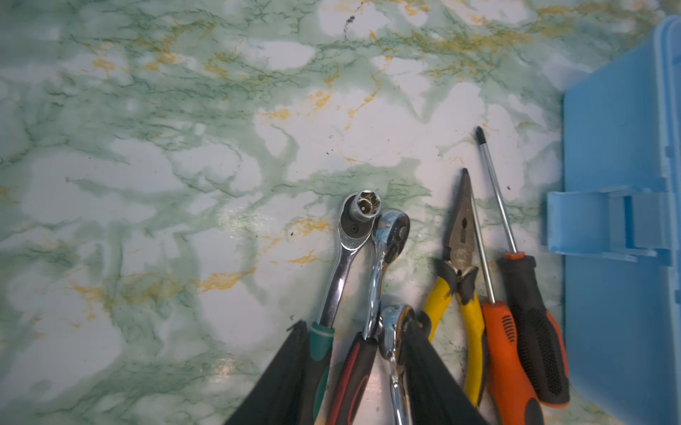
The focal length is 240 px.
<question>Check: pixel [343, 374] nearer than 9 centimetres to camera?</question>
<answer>No.</answer>
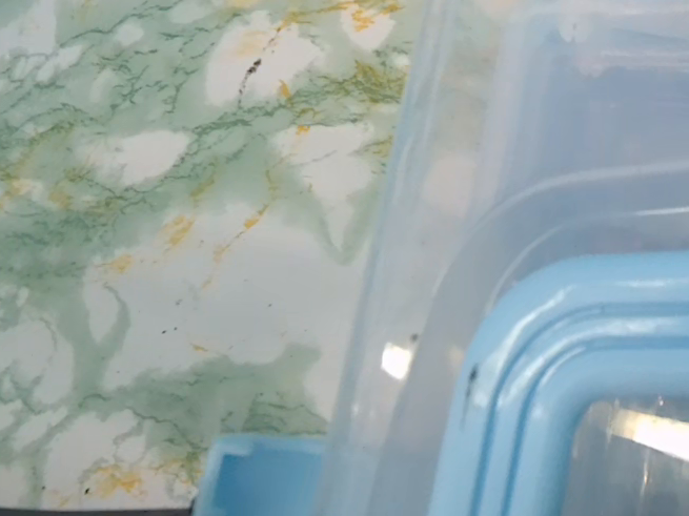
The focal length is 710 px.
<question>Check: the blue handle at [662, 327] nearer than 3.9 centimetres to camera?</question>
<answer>No.</answer>
